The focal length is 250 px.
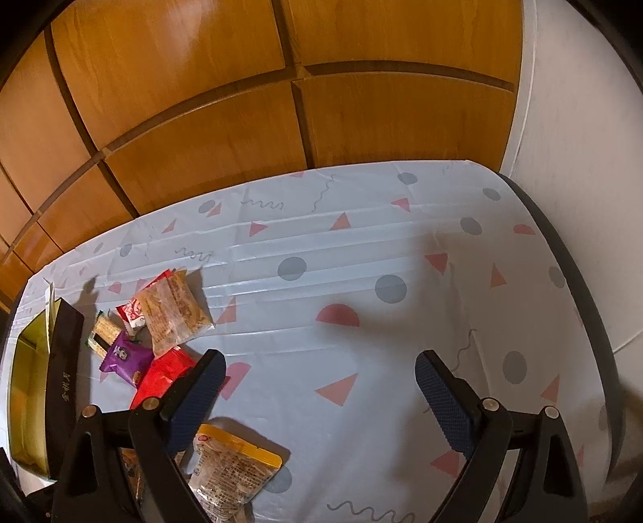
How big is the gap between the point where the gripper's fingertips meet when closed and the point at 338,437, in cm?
9.0

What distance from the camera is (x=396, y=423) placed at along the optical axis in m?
0.162

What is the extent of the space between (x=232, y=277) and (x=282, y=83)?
0.897ft

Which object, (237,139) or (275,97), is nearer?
(275,97)

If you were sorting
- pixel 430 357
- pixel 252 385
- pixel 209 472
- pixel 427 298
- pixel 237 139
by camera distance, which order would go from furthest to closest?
pixel 237 139
pixel 427 298
pixel 252 385
pixel 209 472
pixel 430 357

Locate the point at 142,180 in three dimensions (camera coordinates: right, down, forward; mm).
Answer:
(-331, -189, 345)

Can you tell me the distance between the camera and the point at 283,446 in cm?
16.2

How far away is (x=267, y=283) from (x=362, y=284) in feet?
0.315

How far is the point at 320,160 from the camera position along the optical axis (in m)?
0.369

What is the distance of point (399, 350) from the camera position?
7.70 inches

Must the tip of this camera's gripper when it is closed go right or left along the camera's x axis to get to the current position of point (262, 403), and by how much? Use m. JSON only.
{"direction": "left", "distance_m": 0.049}

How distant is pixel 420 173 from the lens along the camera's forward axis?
0.327m

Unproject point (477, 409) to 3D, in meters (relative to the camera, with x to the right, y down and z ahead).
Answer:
(0.053, 0.043, 0.063)

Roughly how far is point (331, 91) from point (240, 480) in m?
0.442

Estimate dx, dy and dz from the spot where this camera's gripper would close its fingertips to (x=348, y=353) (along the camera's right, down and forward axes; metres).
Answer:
(0.022, 0.023, 0.072)

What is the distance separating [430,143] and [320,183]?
0.688 feet

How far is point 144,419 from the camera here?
0.182ft

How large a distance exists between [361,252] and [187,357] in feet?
0.674

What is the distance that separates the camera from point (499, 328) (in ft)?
0.618

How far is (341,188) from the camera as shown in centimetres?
32.4

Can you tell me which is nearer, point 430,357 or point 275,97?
point 430,357

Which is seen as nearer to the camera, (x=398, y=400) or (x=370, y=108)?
(x=398, y=400)

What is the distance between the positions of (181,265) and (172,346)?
0.116 meters

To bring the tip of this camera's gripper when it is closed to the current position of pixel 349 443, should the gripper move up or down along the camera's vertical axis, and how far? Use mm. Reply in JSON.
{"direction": "down", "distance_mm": 87}

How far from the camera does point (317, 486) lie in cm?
14.1

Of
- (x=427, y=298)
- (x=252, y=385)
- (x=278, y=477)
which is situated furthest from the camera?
(x=427, y=298)

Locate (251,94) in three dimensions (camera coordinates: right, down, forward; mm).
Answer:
(-97, -265, 265)
